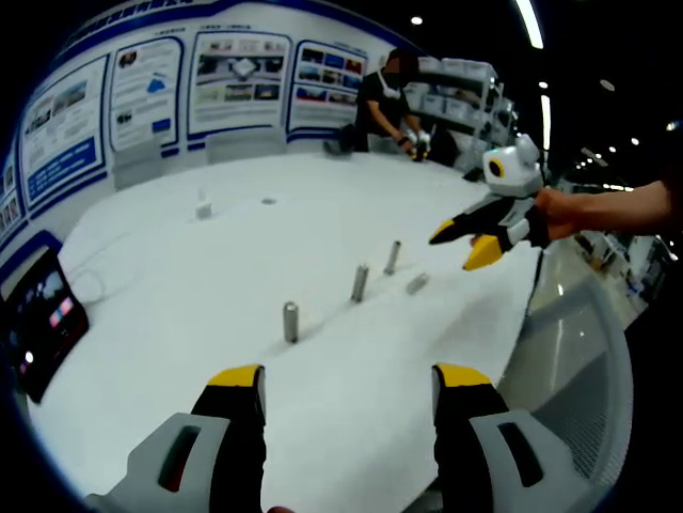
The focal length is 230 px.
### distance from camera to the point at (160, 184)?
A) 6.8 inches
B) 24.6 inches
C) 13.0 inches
B) 24.6 inches

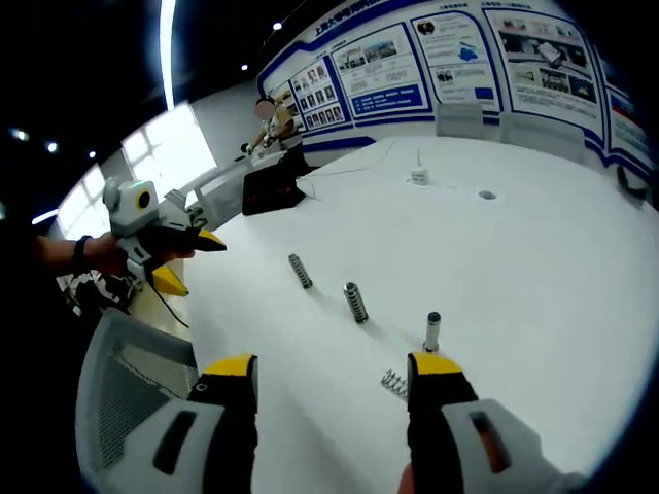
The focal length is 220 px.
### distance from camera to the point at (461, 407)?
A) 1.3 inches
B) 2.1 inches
B) 2.1 inches

